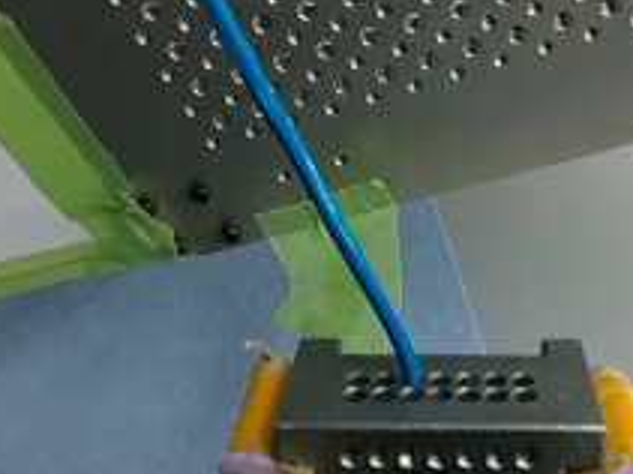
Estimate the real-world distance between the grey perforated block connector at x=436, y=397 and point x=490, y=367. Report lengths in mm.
~10 millimetres.
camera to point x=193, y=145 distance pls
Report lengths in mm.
~439 millimetres.
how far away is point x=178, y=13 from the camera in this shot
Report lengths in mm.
~387 millimetres.
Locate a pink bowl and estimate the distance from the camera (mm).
No pink bowl in view, so I can't say.
